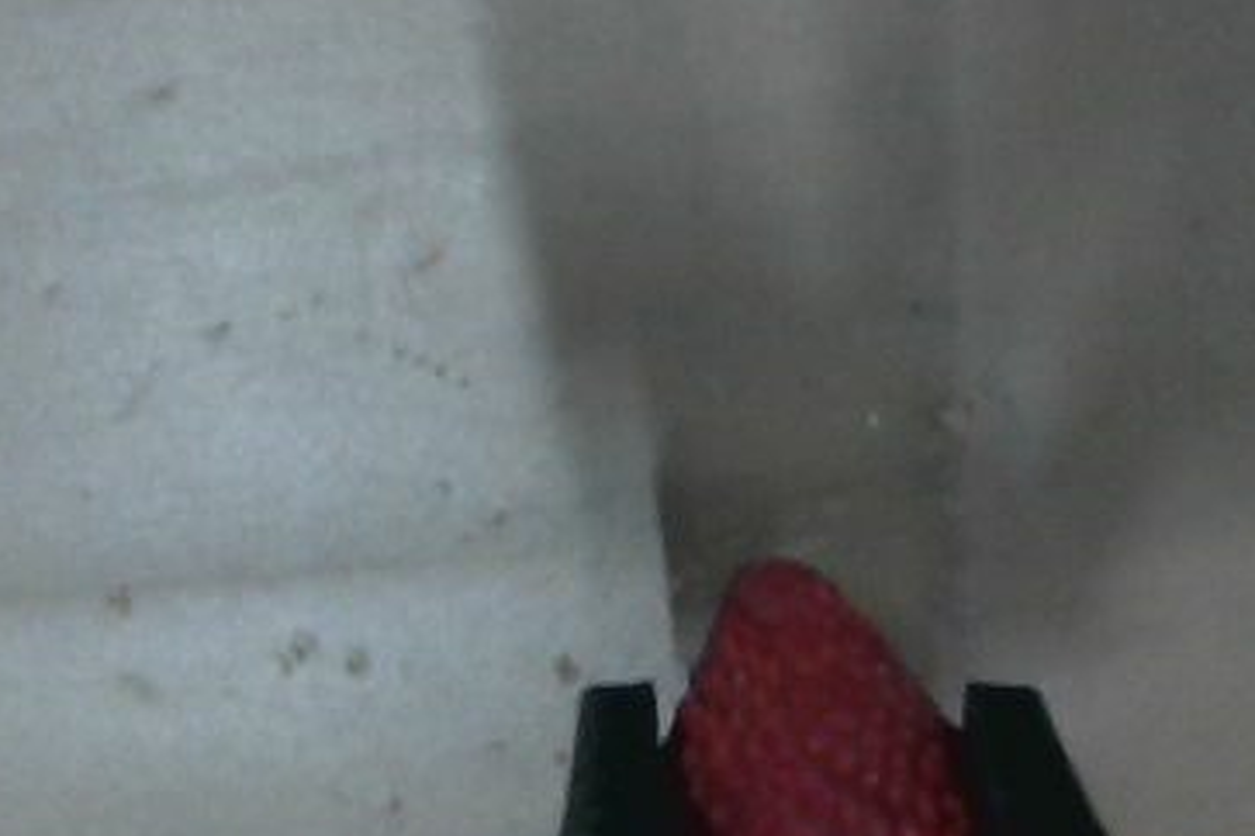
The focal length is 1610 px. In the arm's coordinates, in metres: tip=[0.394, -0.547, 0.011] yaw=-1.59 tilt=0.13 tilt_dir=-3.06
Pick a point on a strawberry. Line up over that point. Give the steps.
Strawberry: at (810, 754)
Spot straight below the gripper: (811, 793)
Error right in the picture ≈ -0.001 m
Error up in the picture ≈ 0.015 m
Picture right, in the arm's axes = (cos(yaw), sin(yaw)) = (cos(-1.59), sin(-1.59)) = (-0.019, -1.000)
Picture up, in the arm's axes = (-sin(yaw), cos(yaw)) = (1.000, -0.019)
Move = error right × picture right + error up × picture up = -0.001 × (-0.019, -1.000) + 0.015 × (1.000, -0.019) = (0.015, 0.001) m
Target = tip + move = (0.394, -0.547) + (0.015, 0.001) = (0.409, -0.546) m
Length of the move = √(0.015² + 0.001²) = 0.015 m
Already lined up (within 0.02 m)? 0.015 < 0.02, so yes
